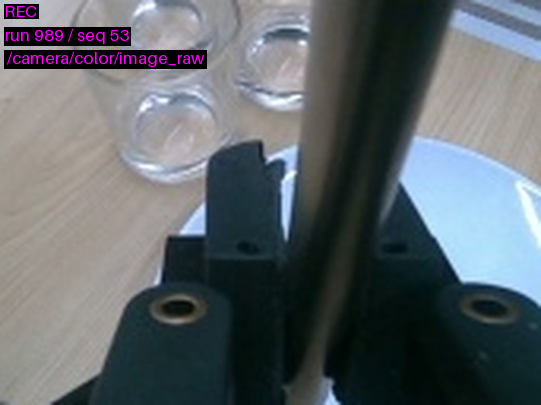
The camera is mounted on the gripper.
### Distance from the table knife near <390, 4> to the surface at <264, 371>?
50 mm

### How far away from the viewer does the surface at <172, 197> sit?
342 mm

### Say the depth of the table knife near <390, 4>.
46 mm

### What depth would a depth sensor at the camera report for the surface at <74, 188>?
344 mm

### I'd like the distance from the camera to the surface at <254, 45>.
373 mm

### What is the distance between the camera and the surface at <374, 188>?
63 mm

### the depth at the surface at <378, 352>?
84 mm

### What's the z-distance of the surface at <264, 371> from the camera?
82 mm

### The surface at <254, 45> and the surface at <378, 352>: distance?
308 mm

